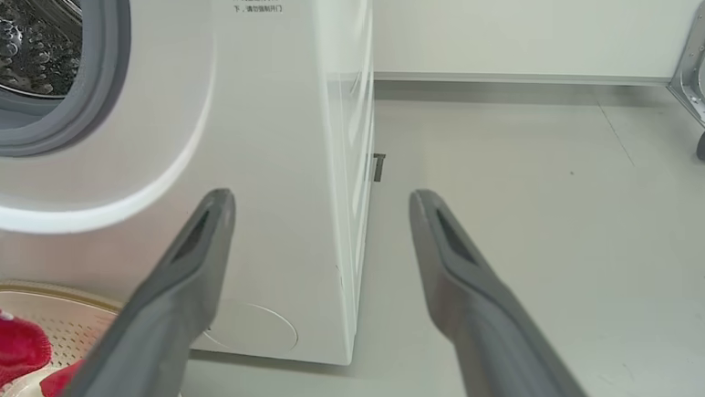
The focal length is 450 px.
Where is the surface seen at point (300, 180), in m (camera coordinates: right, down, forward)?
(-0.037, -0.013, 0.315)

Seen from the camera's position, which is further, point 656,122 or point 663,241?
point 656,122

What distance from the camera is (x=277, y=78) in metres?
0.259

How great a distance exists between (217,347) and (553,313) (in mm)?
394

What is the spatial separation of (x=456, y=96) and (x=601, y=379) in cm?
60.6

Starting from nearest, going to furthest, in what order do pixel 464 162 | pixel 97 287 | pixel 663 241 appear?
1. pixel 97 287
2. pixel 663 241
3. pixel 464 162

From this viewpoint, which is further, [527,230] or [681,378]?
[527,230]

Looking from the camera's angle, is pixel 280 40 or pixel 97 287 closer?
pixel 280 40

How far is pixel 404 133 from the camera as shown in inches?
34.08

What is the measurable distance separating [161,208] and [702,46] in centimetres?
91.5

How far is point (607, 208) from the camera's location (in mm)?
709

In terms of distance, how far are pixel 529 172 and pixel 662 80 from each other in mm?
336

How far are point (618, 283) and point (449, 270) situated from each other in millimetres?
617

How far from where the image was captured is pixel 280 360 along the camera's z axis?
520 millimetres

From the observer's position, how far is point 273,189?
32.3 cm

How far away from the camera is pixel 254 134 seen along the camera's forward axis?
0.290 meters

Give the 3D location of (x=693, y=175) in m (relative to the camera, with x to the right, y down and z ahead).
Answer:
(0.540, -0.038, 0.763)

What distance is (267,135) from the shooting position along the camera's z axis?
11.37 inches

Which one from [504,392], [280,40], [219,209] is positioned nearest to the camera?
[504,392]

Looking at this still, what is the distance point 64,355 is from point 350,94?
1.432 feet

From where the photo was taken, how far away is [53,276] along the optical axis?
42.7cm

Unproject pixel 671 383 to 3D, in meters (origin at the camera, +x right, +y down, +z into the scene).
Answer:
(0.330, 0.191, 0.510)

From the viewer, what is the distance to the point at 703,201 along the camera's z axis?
717mm
